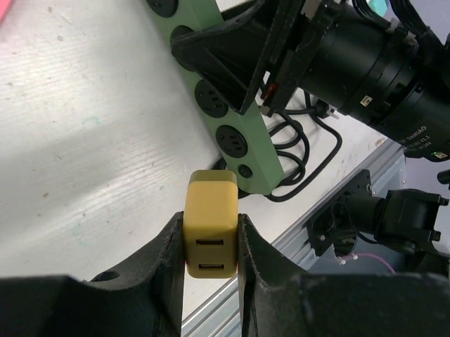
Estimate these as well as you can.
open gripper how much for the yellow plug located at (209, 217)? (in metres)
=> That'd be about 0.024 metres.
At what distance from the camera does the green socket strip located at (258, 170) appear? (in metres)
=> About 0.265 metres from the camera.
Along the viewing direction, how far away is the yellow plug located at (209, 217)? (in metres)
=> I'd estimate 0.123 metres.
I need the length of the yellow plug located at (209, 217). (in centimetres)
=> 5.3 centimetres.
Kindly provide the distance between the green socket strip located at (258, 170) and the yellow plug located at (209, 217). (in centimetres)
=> Close to 14.8 centimetres.
